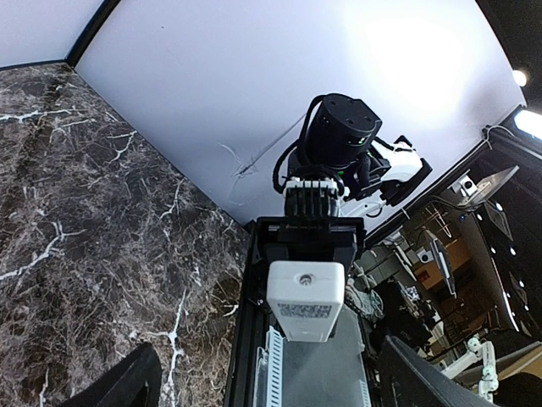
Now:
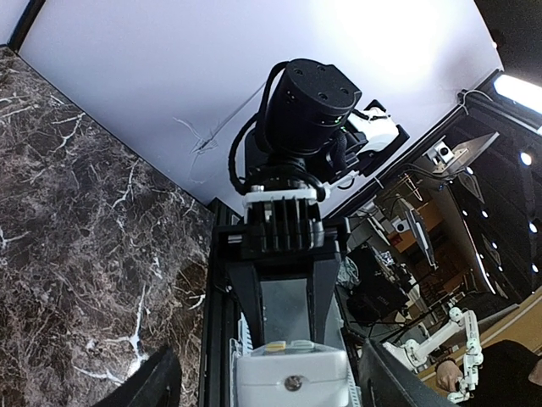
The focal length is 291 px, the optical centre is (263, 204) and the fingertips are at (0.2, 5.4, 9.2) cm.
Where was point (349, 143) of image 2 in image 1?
[373, 165]
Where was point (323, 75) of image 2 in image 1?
[351, 106]
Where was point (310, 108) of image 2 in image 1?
[340, 130]
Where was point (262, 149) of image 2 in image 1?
[302, 163]
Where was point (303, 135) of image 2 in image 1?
[334, 152]
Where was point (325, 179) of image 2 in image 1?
[352, 193]
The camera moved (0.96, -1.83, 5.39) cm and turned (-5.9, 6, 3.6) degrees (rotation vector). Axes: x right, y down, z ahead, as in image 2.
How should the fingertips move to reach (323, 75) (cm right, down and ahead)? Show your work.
In image 1: (351, 106)
Lens distortion: too large to triangulate
Depth by eye ≈ 20.6 cm
Right of the camera ≈ 4.6 cm
Down from the camera ≈ -10.0 cm
Offset = (right, down, depth) − fingertips = (4.6, -10.0, 20.6) − (0.2, 5.4, 9.2) = (4.4, -15.4, 11.4) cm
Between the fingers? no
